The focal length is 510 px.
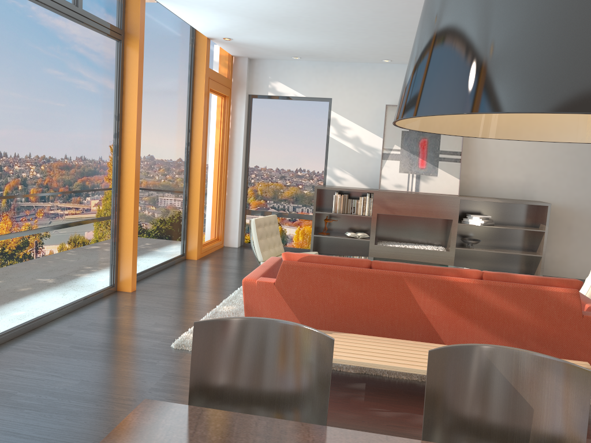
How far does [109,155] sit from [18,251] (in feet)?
4.99

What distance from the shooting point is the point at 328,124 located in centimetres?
839

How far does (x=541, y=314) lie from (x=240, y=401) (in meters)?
2.48

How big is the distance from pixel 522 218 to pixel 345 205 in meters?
2.71

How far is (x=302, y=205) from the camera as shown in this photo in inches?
340

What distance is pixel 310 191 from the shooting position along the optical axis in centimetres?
859

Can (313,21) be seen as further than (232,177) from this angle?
No

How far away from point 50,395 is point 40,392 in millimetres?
83

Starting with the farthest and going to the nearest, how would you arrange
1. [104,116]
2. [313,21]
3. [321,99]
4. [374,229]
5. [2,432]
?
[321,99] → [374,229] → [313,21] → [104,116] → [2,432]

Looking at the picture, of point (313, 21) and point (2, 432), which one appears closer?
point (2, 432)

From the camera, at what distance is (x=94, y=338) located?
4.11 meters

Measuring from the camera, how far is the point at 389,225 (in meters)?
7.67

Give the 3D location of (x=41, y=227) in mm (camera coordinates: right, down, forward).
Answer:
(-2118, 88, 4273)

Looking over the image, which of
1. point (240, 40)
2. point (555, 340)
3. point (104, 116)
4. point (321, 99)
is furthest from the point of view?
point (321, 99)

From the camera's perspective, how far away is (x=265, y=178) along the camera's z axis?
869 cm

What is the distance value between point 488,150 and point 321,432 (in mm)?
7244

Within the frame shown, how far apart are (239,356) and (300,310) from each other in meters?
2.00

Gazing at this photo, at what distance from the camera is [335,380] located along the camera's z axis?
3623mm

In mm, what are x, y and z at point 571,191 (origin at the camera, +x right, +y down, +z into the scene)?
(4207, -394, 7813)

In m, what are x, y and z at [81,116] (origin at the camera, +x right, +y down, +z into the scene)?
(-1.96, -0.92, 4.69)

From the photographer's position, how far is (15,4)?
12.4 feet

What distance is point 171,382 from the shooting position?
3417 millimetres

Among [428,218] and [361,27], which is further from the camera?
[428,218]
